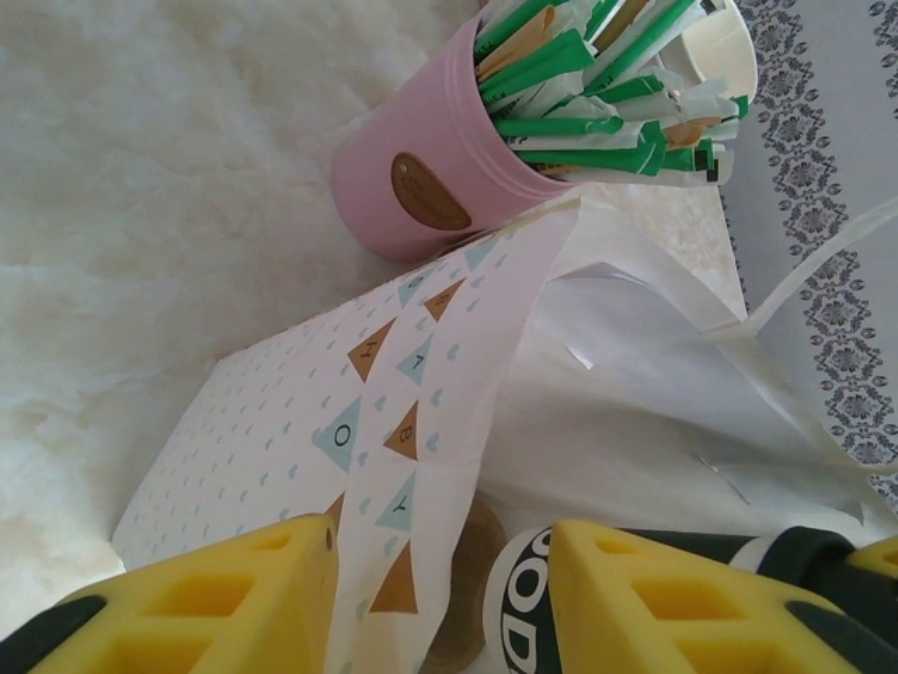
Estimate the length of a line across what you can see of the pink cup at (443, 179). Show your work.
Physical size ≈ 9.0 cm
Opposite edges: (396, 94), (472, 232)
Size in pixels = sqrt((472 - 396)^2 + (232 - 94)^2) = 158 px
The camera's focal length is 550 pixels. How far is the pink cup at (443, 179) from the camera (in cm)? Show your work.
Depth = focal length * physical size / size in pixels = 550 * 9.0 / 158 = 31.3 cm
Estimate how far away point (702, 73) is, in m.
0.345
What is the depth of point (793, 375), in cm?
72.8
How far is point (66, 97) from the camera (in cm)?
29.6
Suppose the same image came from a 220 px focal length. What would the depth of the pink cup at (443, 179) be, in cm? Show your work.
Depth = focal length * physical size / size in pixels = 220 * 9.0 / 158 = 12.5 cm
